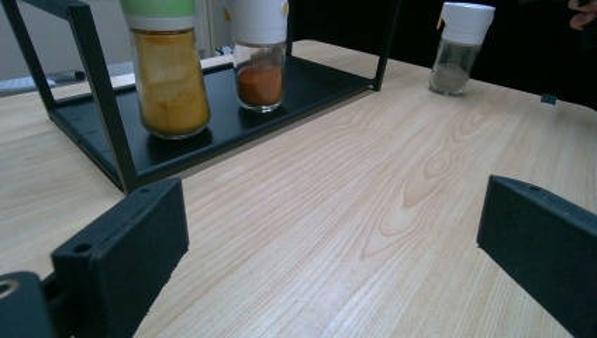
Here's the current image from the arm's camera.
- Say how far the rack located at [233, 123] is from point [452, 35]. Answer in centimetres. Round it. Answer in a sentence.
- Measured point to point, the rack located at [233, 123] and point [452, 35] are 37 cm apart.
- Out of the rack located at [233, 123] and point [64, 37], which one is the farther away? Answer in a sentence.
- Of the rack located at [233, 123] and point [64, 37], the one farther from the camera is point [64, 37].
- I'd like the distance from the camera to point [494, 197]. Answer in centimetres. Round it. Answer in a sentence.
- In camera coordinates, point [494, 197] has a depth of 9 cm.
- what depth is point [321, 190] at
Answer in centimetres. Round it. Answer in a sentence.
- From the viewpoint of this photo, point [321, 190] is 29 cm away.
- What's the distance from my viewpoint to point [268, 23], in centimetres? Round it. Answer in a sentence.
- Point [268, 23] sits 33 cm from the camera.
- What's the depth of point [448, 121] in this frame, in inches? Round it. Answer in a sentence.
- The z-distance from the camera to point [448, 121] is 17 in.
